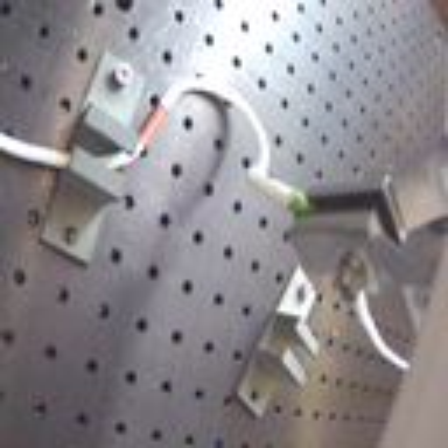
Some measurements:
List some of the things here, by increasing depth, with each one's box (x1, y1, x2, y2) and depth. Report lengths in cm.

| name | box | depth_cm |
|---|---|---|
| white cable | [0, 133, 70, 168] | 17.5 |
| grey metal bracket | [42, 52, 144, 262] | 18.0 |
| white cable | [161, 77, 270, 175] | 23.2 |
| grey metal bracket | [238, 266, 318, 416] | 25.2 |

